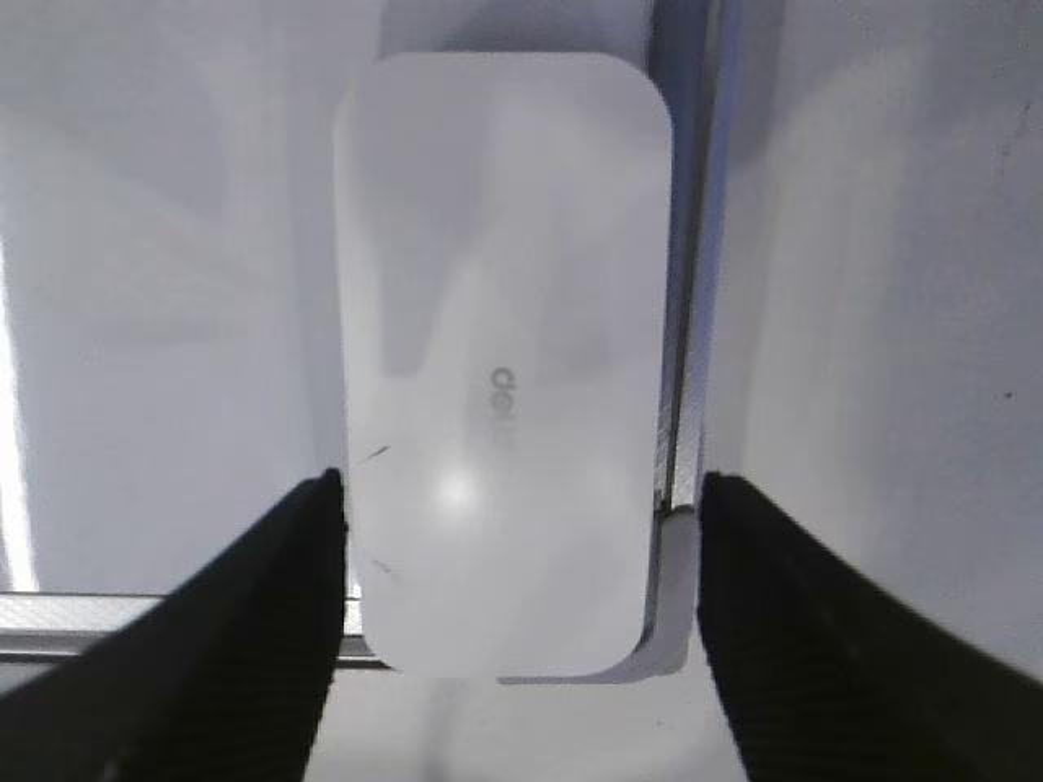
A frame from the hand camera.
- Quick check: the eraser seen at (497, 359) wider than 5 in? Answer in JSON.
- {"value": false}
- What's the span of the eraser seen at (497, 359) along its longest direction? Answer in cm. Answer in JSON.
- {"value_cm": 13.1}
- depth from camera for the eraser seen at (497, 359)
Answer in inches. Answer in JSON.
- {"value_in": 6.0}
